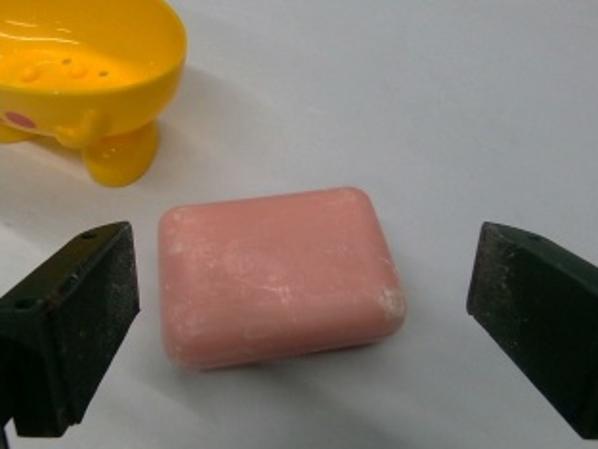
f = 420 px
How wide is the pink soap bar, so I know how far to open the claw? Use millimetres. Roughly is fine. Answer in JSON. Answer: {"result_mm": 74}
Which is at a greater distance from the camera, the white table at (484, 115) or the pink soap bar? Answer in JSON. Answer: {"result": "white table"}
How much distance separates the camera from the yellow soap dish? Use millimetres. Roughly is fine. Answer in JSON. Answer: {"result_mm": 182}
